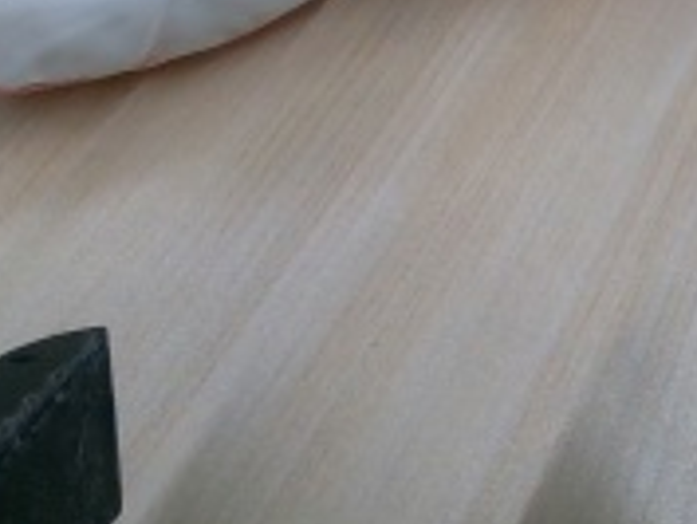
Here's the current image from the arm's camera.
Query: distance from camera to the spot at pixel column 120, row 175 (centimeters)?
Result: 13.8 centimeters.
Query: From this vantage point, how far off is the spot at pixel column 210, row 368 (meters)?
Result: 0.125 meters.
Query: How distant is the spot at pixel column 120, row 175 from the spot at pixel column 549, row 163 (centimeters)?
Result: 7.0 centimeters.
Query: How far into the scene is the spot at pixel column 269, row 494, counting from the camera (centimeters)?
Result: 11.7 centimeters.
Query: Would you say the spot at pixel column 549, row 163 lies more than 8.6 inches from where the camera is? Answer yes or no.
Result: No.
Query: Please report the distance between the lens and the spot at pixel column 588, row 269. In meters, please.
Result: 0.135 meters.
